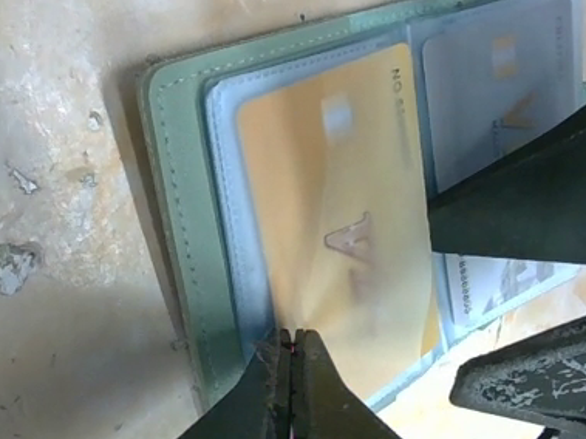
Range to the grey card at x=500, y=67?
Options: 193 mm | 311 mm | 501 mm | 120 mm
193 mm

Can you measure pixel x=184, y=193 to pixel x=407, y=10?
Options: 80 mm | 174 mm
80 mm

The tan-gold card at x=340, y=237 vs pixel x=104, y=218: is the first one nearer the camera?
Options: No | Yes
No

